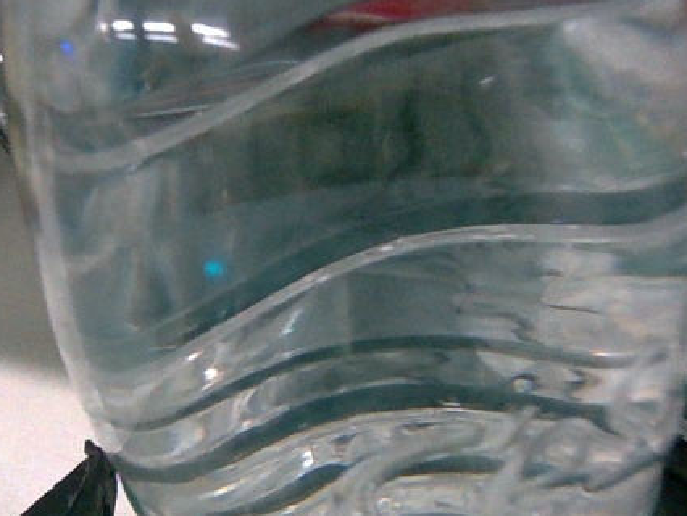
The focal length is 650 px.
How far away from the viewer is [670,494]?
0.299 feet

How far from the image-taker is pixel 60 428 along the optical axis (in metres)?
0.247

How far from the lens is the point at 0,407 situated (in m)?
0.258

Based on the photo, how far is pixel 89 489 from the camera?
0.280ft

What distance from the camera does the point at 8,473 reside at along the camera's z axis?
0.235m
